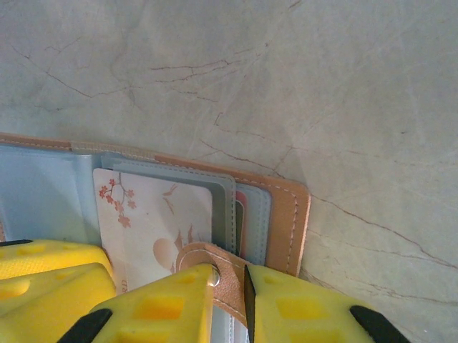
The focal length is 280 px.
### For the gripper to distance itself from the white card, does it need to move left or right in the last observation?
Right.

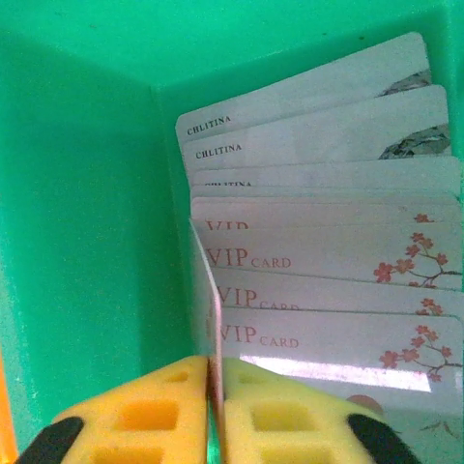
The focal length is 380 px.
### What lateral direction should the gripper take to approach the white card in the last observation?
Right.

